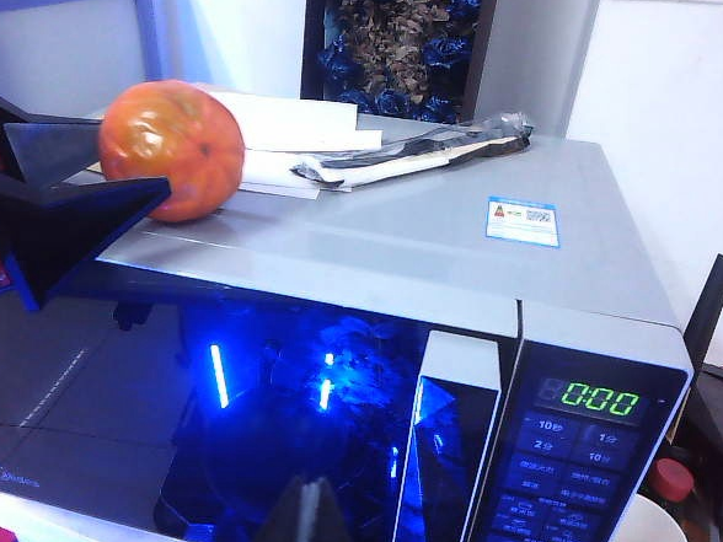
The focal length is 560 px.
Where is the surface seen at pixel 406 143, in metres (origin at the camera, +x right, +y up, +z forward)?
(0.037, 0.105, 0.457)

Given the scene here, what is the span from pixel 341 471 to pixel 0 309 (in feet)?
0.714

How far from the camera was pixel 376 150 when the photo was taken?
433mm

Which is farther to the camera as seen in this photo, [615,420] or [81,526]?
[81,526]

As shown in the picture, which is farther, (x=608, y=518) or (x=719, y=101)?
(x=719, y=101)

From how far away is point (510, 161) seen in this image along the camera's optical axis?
456 millimetres

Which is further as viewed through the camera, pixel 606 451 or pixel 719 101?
pixel 719 101

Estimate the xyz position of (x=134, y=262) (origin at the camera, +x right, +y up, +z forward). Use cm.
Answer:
(-12.0, 0.5, 29.6)

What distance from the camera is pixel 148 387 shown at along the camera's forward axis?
33.1 cm

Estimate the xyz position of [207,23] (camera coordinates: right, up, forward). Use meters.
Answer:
(-0.235, 0.377, 0.856)

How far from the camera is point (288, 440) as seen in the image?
32.8 cm

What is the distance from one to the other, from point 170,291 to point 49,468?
196mm

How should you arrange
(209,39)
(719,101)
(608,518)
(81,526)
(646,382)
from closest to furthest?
(646,382)
(608,518)
(81,526)
(719,101)
(209,39)

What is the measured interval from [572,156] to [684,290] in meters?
0.283

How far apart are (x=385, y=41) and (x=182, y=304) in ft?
1.624

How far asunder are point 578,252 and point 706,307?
160mm

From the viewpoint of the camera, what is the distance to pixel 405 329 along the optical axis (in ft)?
0.906

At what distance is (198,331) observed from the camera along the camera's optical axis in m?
0.303

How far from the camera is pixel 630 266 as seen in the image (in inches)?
12.73

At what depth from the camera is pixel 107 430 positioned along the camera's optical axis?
1.173 feet

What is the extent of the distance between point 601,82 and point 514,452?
42.3cm

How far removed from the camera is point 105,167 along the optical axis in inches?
12.08

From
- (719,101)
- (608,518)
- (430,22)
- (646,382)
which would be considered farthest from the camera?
(430,22)
